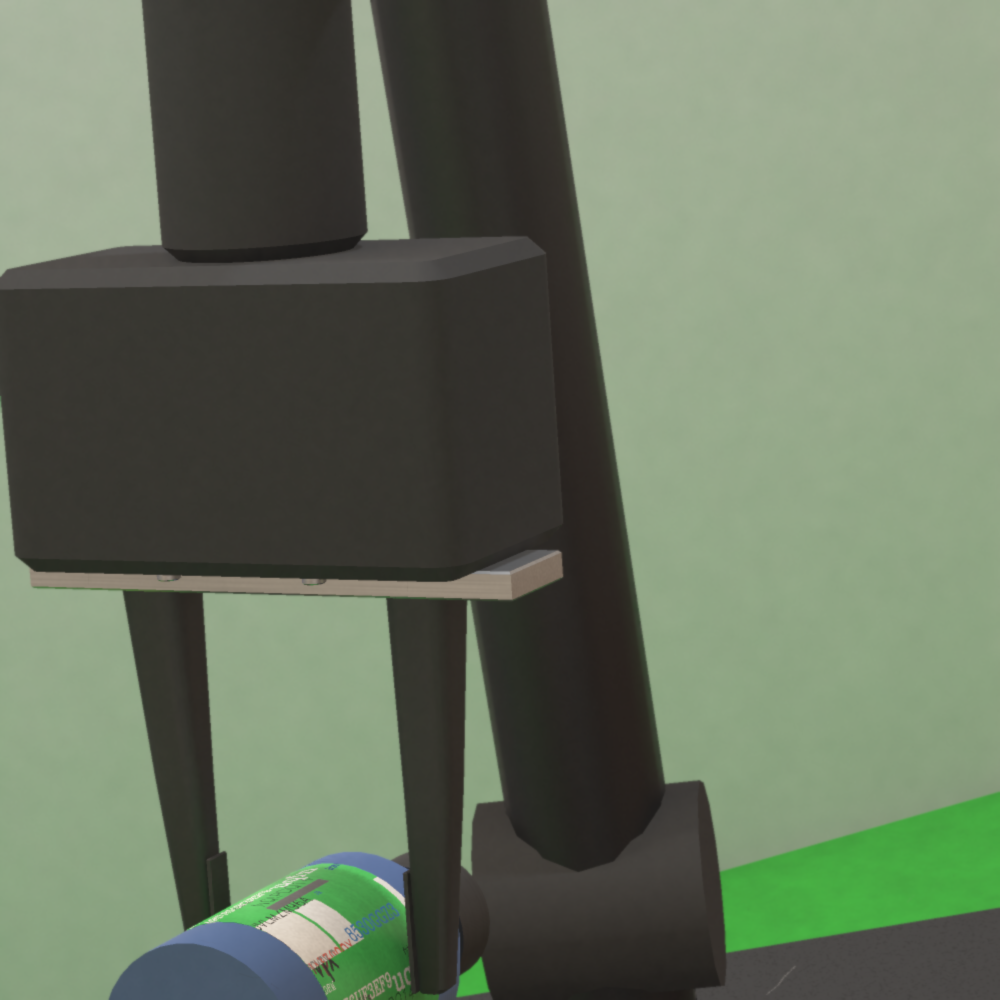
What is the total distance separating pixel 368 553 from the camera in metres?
0.674

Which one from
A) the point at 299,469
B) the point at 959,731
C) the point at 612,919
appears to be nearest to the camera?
the point at 299,469

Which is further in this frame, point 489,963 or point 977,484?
point 977,484

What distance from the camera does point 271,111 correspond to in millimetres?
679

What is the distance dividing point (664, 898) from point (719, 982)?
1.64 inches

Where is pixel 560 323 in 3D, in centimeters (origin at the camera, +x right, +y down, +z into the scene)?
(2.0, -5.8, 114.0)

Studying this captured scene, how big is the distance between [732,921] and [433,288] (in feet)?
8.809

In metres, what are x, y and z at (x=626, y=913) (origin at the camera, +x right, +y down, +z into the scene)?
(0.044, 0.143, 1.192)

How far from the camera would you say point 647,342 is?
3249mm

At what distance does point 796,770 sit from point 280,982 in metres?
2.760

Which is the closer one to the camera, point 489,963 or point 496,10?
point 496,10

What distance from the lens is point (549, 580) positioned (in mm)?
694

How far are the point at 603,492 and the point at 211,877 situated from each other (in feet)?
1.481

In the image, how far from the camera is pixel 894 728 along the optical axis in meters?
3.436

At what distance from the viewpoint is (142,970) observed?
2.254ft

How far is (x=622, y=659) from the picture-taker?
118.1 centimetres

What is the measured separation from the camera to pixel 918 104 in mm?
3279
